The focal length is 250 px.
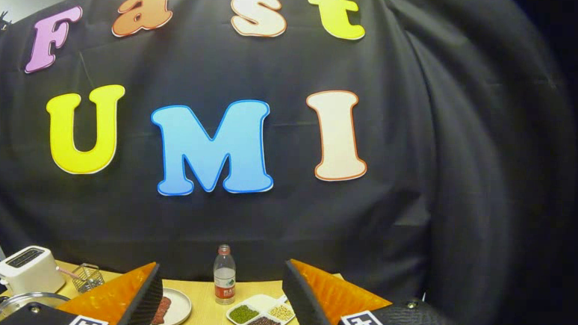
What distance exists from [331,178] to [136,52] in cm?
76.2

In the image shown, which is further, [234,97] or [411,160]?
[411,160]

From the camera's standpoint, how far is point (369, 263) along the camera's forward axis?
2.486 feet

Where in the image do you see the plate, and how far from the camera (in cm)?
(174, 307), 49.6 cm

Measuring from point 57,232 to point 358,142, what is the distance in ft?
3.574

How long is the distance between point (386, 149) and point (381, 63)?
0.342m

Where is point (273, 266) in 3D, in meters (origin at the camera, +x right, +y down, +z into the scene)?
(-0.030, 0.374, 0.705)

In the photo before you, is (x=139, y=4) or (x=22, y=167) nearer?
(x=22, y=167)

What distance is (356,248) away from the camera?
0.749 metres

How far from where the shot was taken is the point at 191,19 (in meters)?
0.615

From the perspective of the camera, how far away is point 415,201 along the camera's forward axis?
0.753 meters

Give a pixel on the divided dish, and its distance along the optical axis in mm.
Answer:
[260,317], 499 mm

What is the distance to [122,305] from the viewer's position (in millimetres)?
64

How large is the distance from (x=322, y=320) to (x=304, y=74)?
2.408ft

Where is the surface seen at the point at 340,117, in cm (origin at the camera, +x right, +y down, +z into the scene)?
(16.4, -15.4, 72.4)

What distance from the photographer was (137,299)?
0.072 metres

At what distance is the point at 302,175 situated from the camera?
0.709 m

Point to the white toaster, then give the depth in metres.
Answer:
[25,270], 0.269 metres

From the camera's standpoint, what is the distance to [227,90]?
653mm
